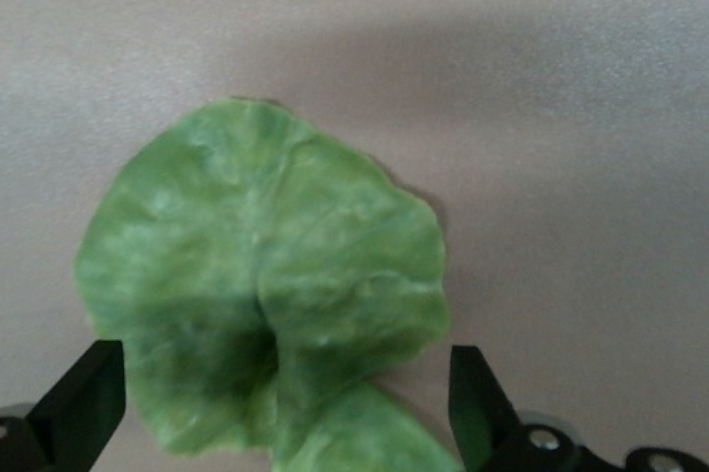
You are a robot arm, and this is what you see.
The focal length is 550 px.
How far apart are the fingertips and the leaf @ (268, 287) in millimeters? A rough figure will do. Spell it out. Twenty-seven millimetres
